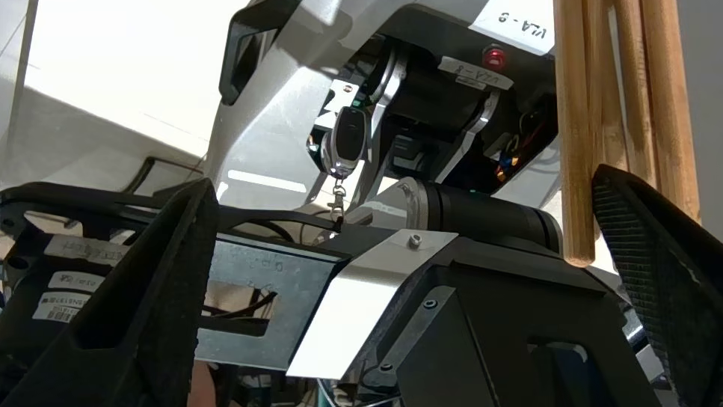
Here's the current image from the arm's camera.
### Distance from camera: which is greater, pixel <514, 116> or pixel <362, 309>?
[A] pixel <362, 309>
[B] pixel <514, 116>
B

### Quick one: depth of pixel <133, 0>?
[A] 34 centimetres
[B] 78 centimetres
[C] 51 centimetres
B

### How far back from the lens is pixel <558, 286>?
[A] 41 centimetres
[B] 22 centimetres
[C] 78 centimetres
A

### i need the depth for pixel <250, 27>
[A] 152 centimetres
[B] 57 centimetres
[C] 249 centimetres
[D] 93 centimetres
B

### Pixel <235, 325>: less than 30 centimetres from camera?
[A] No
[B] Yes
A

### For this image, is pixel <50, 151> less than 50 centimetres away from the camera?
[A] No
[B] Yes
A

